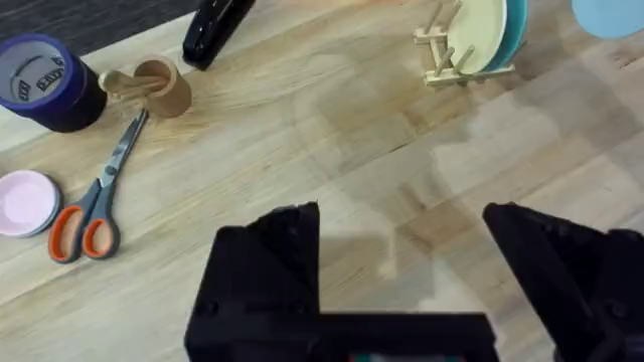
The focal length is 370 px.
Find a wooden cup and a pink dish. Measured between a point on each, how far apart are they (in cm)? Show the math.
Wooden cup: at (161, 91), depth ≈ 43.5 cm
Pink dish: at (24, 201), depth ≈ 44.2 cm
Offset across the image ≈ 21.4 cm
Depth offset = 44.2 − 43.5 = 0.7 cm
Distance = √(offset across the image² + depth offset²) = √(21.4² + 0.7²) = 21.4 cm
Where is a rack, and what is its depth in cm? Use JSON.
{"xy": [442, 55], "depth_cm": 52.0}
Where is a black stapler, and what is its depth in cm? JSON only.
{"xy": [217, 24], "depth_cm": 49.4}
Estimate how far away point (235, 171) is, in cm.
47.3
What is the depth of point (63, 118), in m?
0.443
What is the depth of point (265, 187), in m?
0.469
